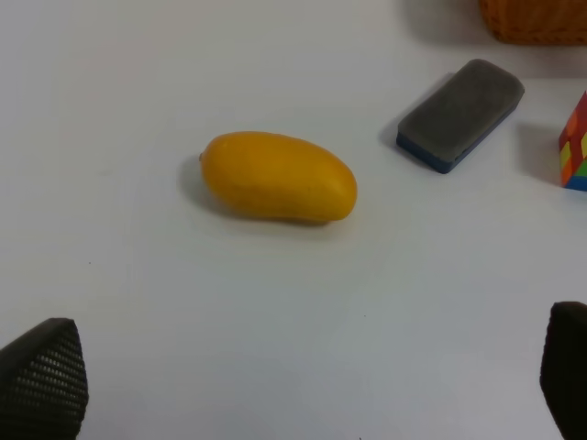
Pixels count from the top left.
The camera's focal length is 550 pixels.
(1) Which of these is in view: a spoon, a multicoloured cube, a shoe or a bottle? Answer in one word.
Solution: Cube
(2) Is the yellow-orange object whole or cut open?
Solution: It looks whole
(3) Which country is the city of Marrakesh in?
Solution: Marrakesh is in Morocco.
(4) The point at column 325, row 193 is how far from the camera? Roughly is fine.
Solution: 26 centimeters
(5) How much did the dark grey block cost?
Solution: I can't tell the price of the dark grey block from a photo.
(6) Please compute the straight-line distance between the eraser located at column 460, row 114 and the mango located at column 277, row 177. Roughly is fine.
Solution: 12 centimeters
